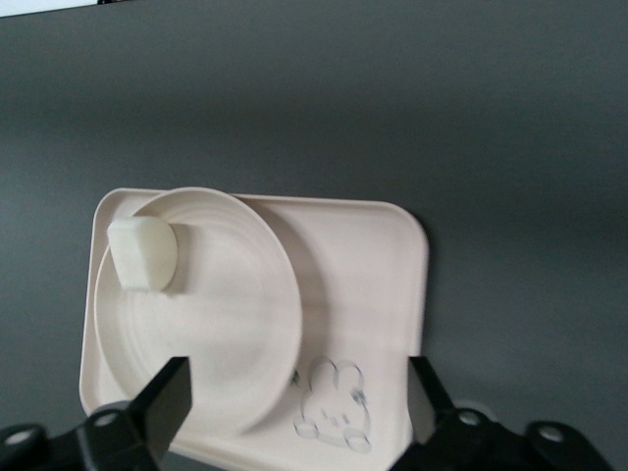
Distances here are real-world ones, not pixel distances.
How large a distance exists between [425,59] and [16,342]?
487 mm

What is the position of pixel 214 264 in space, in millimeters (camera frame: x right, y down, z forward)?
(-87, 23, 324)

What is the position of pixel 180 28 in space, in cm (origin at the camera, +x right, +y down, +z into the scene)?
(-12.6, -19.2, 34.8)

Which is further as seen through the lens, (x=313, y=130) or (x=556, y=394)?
(x=313, y=130)

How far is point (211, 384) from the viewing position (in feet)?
1.053

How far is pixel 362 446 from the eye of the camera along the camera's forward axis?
280 millimetres

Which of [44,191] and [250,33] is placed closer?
[250,33]

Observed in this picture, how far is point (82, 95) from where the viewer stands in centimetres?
38.4

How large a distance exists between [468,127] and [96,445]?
0.269 m

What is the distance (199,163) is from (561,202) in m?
0.281

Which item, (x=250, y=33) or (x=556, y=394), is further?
(x=250, y=33)

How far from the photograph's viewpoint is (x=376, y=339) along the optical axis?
278mm

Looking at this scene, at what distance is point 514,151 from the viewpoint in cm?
25.6

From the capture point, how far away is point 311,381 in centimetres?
29.4

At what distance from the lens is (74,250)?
381mm

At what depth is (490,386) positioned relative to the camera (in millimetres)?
257

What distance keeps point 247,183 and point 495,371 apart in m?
0.233

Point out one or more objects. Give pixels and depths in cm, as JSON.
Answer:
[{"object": "tray", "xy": [373, 276], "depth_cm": 28.0}, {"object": "bun", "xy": [143, 253], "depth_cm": 29.9}, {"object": "plate", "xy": [217, 325], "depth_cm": 32.1}]
